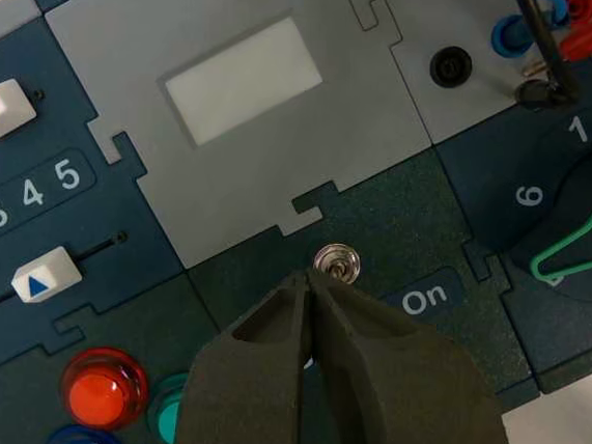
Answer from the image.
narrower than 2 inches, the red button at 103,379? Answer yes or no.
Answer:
Yes
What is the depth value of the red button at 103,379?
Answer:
That's 6.3 inches.
